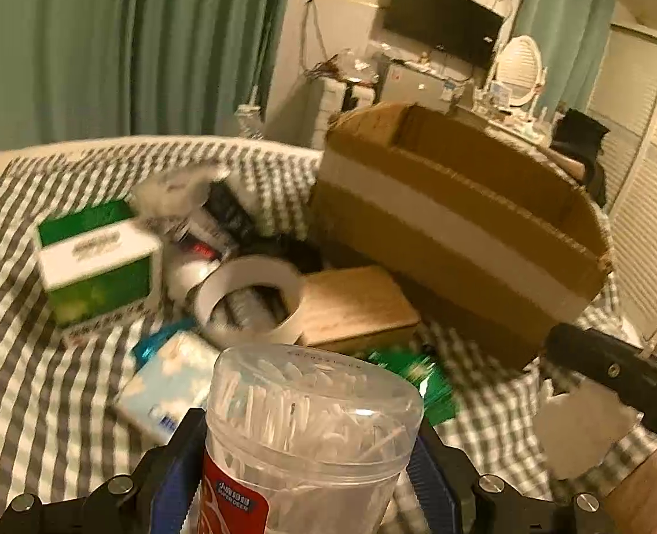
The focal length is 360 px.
Query: Give an estimate of the distance between the surface at (x=391, y=354) and the surface at (x=225, y=240). Report lengths in millimeters. Format: JSON
Result: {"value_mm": 172}
Query: Give an estimate of the distance between the surface at (x=43, y=431) and the surface at (x=523, y=83). Report lengths in millimeters. Format: JSON
Result: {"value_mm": 2725}
Query: Give an estimate of the distance between the surface at (x=261, y=430) and the surface at (x=454, y=473). Report lengths in millimeters. Format: JSON
Result: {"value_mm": 51}
Query: Quick one: the surface at (x=261, y=430) nearer the lens than the surface at (x=518, y=402)? Format: JSON
Result: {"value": true}
Query: Looking at this photo, what's the depth of the surface at (x=454, y=473)? Report lengths in millimeters. Format: JSON
Result: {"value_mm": 77}
